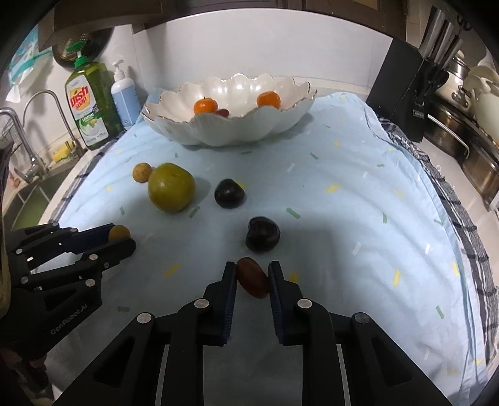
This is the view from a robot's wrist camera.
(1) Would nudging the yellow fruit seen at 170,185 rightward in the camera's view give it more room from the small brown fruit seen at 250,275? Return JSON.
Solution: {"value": "no"}
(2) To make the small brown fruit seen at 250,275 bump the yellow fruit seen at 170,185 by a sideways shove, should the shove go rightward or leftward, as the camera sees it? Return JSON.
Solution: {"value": "leftward"}
